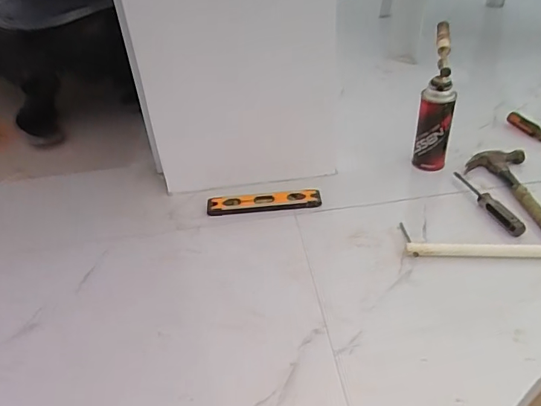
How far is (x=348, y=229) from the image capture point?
80.3 cm

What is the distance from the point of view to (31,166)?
106.3 cm

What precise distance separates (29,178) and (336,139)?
0.822 meters

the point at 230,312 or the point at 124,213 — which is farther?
the point at 124,213

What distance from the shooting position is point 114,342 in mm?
671

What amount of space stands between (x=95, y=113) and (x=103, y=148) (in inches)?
4.07

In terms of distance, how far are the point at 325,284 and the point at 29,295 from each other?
475 millimetres

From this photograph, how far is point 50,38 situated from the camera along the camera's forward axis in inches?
35.99

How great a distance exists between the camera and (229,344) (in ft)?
2.151

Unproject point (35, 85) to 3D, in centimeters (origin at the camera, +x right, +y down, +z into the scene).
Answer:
(-56.4, -28.2, 113.1)

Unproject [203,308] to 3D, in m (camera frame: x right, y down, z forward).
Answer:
(-0.101, 0.158, 0.709)

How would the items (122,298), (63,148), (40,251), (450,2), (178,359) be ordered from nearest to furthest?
(178,359) < (122,298) < (40,251) < (63,148) < (450,2)

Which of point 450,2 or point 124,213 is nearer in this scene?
point 124,213

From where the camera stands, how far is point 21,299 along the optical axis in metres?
0.755

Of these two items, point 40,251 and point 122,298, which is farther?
point 40,251

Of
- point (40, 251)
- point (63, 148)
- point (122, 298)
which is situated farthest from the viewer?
point (63, 148)

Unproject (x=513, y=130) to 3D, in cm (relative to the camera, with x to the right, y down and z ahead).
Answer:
(48.1, -14.3, 94.3)

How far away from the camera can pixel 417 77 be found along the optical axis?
1.129 m

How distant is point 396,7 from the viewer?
49.21 inches

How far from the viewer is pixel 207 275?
0.759 metres

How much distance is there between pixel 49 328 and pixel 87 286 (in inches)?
3.38

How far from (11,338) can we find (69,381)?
13.4 centimetres

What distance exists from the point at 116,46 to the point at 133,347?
1.858 feet
